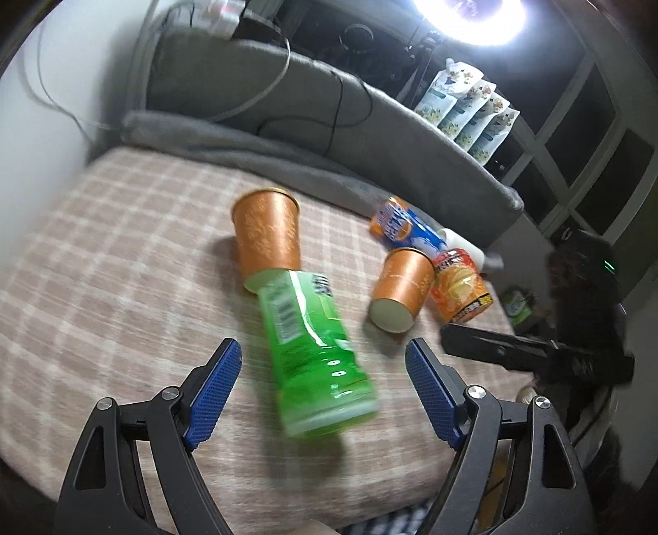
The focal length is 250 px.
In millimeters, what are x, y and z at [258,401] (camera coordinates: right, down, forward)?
(-49, 95, 168)

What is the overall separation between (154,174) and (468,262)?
0.45 meters

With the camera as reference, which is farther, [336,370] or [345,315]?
[345,315]

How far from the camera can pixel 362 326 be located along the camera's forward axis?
0.27 metres

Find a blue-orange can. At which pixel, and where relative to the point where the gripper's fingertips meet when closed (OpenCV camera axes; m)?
[407, 226], offset (0.128, -0.107, 0.240)

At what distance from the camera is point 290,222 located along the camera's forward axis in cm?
22.9

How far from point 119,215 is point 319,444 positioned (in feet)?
0.96

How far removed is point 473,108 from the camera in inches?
17.61

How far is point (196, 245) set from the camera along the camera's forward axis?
0.23 m

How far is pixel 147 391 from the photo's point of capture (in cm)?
13.0

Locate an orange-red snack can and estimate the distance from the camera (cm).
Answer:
(461, 284), 30.5 cm

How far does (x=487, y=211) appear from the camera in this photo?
48.0 centimetres

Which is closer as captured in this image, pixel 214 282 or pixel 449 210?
pixel 214 282

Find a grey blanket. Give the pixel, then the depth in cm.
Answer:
(288,152), 36.5 cm

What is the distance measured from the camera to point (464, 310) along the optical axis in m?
0.29

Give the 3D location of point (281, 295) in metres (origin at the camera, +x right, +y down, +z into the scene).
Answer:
(-0.031, 0.015, 0.181)

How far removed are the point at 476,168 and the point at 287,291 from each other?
17.96 inches

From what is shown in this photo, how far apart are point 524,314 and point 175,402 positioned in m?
0.92

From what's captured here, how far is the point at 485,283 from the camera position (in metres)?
0.52

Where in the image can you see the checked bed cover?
(103,255)

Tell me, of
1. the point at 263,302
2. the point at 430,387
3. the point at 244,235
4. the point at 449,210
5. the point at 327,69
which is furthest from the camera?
the point at 449,210

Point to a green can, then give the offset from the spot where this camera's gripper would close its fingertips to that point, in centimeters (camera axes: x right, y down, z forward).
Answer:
[313,354], offset (-0.7, 1.5, 2.2)
